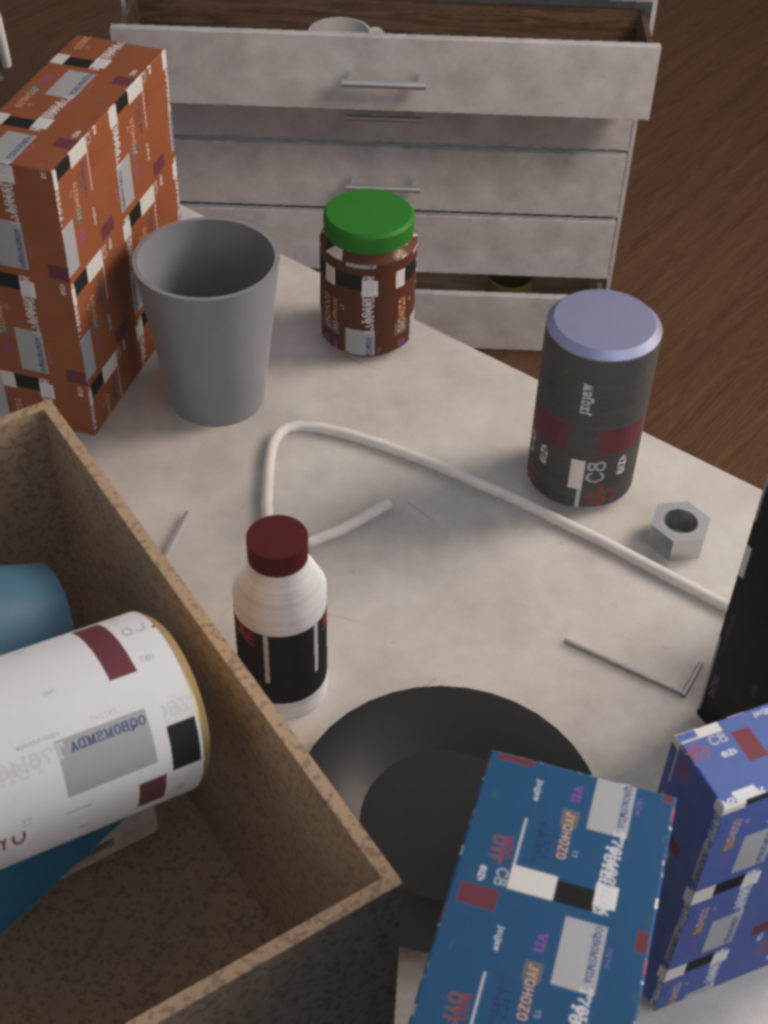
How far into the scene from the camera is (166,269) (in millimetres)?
873

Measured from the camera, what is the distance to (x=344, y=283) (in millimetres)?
903

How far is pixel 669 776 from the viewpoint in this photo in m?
0.538

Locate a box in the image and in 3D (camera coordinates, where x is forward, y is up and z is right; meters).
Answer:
[81,225], at (0.797, 0.166, -0.175)

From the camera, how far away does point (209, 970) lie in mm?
622

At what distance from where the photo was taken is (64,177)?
763 mm

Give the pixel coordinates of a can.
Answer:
(592, 397)

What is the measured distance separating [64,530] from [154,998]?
0.231 meters

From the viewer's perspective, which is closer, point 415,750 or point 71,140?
point 415,750

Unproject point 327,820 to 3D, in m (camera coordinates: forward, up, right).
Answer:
(0.499, -0.112, -0.020)

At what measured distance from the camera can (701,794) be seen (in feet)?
1.694

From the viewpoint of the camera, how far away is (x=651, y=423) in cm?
224.1

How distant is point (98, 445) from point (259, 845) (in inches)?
14.08

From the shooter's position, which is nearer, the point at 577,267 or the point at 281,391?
the point at 281,391

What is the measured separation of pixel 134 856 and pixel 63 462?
0.631ft

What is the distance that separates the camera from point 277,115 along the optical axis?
211.5 centimetres

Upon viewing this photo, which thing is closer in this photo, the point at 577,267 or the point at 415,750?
the point at 415,750

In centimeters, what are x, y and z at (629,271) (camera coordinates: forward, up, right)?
(254.8, 44.5, 45.4)

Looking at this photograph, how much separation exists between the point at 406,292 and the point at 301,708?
1.060ft
